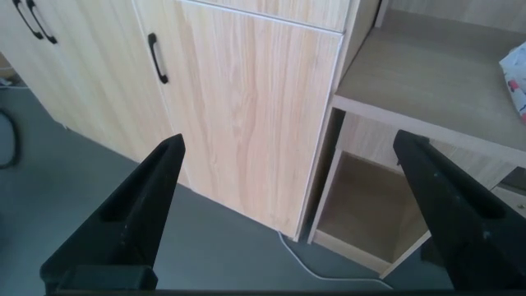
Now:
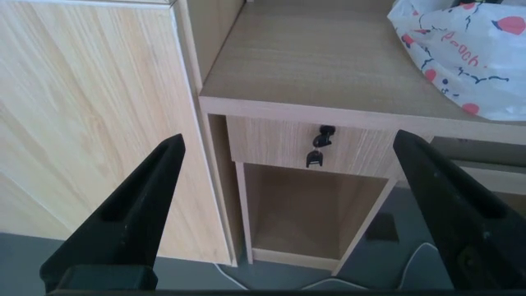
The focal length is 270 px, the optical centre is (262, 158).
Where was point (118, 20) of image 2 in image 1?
[303, 36]
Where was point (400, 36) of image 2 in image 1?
[507, 81]
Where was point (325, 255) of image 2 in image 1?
[379, 255]
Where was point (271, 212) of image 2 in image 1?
[339, 205]
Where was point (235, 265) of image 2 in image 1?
[296, 240]
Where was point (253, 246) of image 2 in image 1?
[318, 227]
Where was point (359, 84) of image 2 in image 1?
[459, 111]
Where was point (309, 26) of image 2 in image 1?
[425, 58]
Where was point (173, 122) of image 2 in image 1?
[306, 108]
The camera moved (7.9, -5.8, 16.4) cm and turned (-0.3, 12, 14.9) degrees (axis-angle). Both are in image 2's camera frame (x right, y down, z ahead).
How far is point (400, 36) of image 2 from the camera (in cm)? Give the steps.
Match in image 1: (507, 81)
Lens distortion: small
Corrected for the turn = (507, 81) rotated by (0.3, -12, -14.9) degrees = (397, 44)
Disparity in y = 44 - 36 = 8 px, too small to triangulate
Depth by eye: about 42.1 cm
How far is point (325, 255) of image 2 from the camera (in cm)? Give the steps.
Match in image 1: (379, 255)
Lens distortion: small
Corrected for the turn = (379, 255) rotated by (0.3, -12, -14.9) degrees = (336, 223)
Disparity in y = 223 - 255 = -32 px
Pixels from centre = 223 - 158 = 65 px
Depth = (focal length * move down - pixels from centre * move ahead) / disparity = (270 * (-5.8) - 65 * 16.4) / (-32) = (-1566 - 1066) / (-32) = -2632 / (-32) = 82.2 cm
